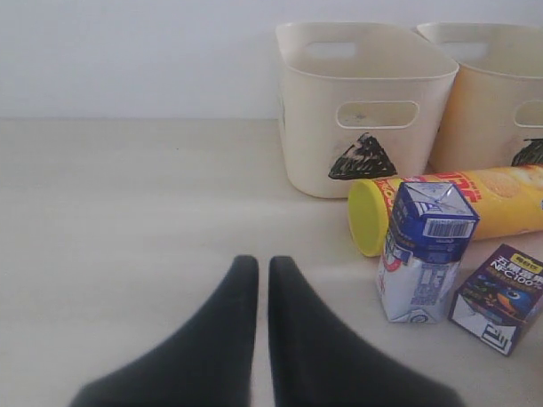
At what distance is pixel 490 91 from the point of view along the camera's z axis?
0.439m

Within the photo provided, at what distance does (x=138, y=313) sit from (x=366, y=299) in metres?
0.192

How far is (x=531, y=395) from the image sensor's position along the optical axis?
0.309 m

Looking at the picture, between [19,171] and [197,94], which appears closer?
[19,171]

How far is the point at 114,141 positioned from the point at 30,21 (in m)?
0.191

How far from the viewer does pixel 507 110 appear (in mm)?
441

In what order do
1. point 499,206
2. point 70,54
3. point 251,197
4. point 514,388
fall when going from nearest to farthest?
point 514,388 → point 499,206 → point 251,197 → point 70,54

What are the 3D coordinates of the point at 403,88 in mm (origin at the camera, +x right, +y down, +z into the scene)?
(127, -111, 420)

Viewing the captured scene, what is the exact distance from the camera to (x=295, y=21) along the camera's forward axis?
0.612 meters

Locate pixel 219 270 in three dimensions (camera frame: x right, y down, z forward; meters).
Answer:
(-0.048, 0.062, 0.407)

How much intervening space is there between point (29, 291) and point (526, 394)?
395mm

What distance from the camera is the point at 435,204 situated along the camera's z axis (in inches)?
12.13

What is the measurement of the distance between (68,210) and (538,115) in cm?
51.0

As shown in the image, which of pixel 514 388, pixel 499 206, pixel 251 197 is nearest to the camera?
pixel 514 388

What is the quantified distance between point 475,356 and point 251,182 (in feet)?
0.983

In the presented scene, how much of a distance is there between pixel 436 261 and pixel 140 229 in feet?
0.950

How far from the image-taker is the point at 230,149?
602 millimetres

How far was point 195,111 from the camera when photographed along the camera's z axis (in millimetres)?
677

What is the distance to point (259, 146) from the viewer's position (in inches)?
24.02

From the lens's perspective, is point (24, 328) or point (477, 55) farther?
point (477, 55)

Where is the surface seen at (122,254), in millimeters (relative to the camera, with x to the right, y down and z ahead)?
(-143, 49, 423)

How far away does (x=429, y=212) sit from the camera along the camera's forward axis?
300 millimetres
